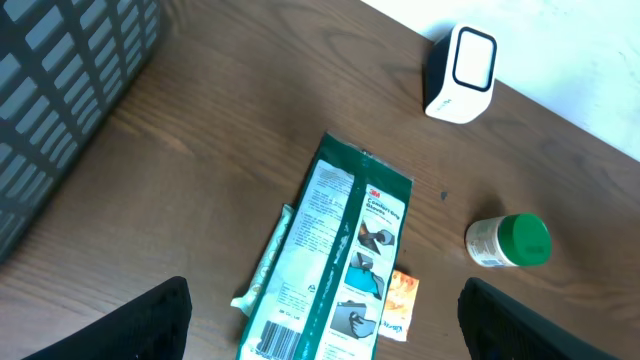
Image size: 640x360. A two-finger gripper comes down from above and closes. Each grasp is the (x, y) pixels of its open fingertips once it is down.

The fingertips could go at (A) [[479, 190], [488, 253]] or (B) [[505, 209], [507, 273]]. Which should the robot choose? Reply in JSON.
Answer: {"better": "B", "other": "slips"}

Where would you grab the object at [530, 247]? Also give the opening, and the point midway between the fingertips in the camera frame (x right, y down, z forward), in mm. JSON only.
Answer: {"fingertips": [[504, 209], [519, 274]], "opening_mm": 87, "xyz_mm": [255, 81, 434]}

